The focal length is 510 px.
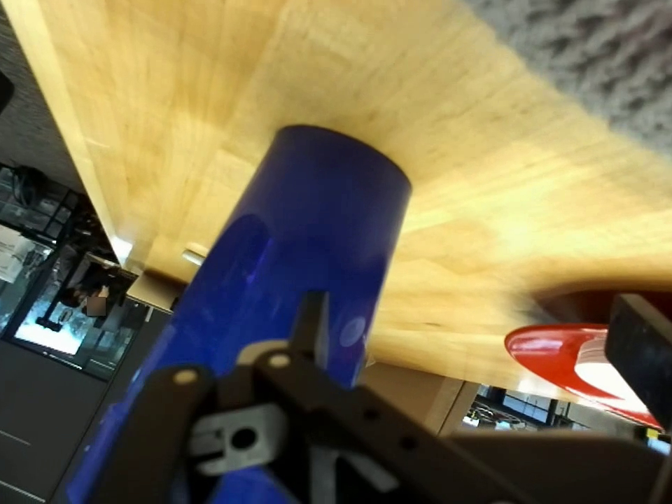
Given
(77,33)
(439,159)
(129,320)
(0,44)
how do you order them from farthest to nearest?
(129,320) → (0,44) → (77,33) → (439,159)

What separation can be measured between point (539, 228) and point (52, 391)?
5265mm

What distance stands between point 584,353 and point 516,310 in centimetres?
7.0

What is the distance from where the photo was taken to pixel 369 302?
7.52 inches

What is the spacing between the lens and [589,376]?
0.282 meters

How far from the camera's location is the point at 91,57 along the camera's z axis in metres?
0.222

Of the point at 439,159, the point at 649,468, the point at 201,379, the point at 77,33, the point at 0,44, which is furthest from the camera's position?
the point at 0,44

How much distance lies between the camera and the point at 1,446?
4.603 meters

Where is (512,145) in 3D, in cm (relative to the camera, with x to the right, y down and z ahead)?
(5.6, -3.4, 15.8)

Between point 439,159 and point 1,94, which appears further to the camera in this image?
point 1,94

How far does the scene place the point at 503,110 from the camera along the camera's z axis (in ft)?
0.473

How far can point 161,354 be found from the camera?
17.7cm

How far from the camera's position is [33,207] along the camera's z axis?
4973mm

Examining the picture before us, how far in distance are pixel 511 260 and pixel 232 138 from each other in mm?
147

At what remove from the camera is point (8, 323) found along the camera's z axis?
15.464 feet

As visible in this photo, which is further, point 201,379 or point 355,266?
point 355,266

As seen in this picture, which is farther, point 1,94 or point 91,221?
point 91,221

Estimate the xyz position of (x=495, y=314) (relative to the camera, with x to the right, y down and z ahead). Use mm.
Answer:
(115, 45, 361)

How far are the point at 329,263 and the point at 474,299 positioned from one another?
19.2 cm

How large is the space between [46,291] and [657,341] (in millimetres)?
5329

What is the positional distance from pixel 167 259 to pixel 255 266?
654 millimetres

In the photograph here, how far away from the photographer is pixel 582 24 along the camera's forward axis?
8.7 cm

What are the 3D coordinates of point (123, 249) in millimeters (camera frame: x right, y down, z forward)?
(-352, -4, 886)
